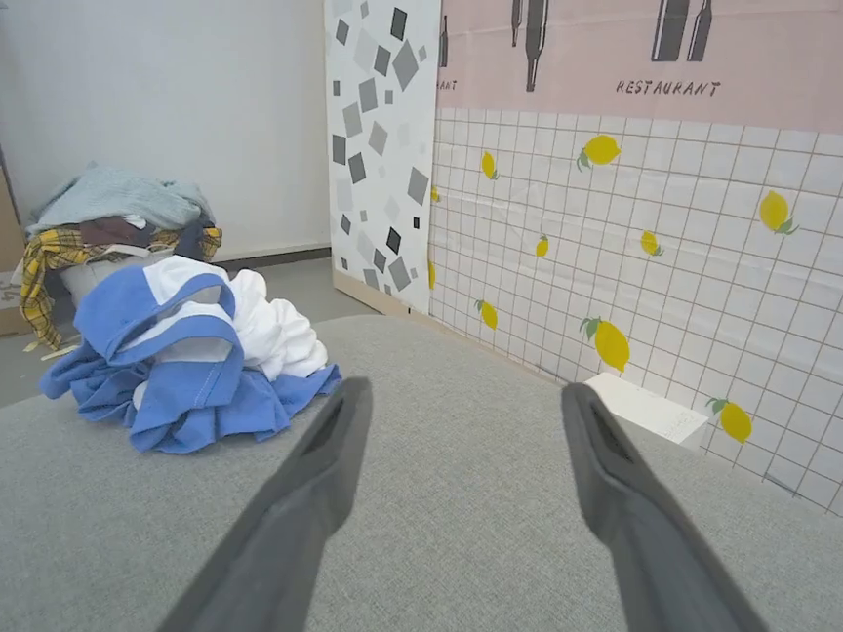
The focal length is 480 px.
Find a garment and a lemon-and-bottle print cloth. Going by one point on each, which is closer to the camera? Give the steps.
Garment: pixel (195, 367), depth ≈ 34.5 cm
Lemon-and-bottle print cloth: pixel (56, 250), depth ≈ 112.7 cm
Comparison: 34.5 < 112.7
Closer to the camera: garment
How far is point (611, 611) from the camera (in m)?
0.240
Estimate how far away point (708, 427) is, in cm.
84.1
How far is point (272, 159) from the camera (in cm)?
177.7
